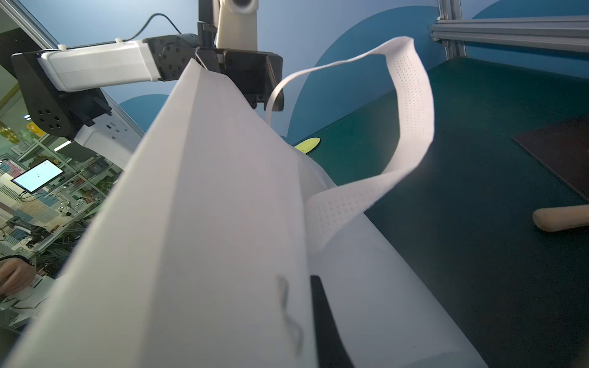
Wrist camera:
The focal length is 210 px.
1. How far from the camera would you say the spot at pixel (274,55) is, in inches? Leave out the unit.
10.1
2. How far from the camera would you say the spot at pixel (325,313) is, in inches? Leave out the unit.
2.9
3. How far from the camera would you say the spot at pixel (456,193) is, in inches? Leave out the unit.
11.7
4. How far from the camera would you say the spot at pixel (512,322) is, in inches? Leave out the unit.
7.2
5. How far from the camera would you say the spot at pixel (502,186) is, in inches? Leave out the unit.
10.6
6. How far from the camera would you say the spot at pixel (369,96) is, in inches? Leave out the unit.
26.6
